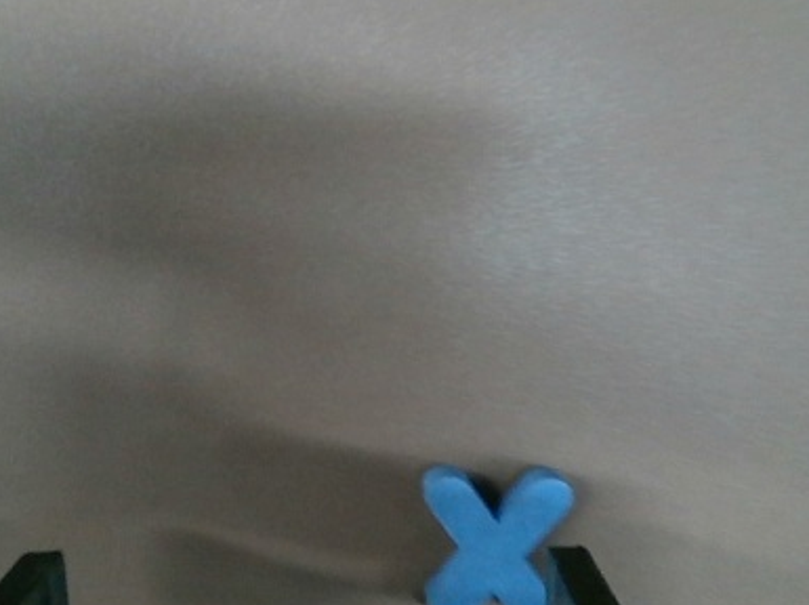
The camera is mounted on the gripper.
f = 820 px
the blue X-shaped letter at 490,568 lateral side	right
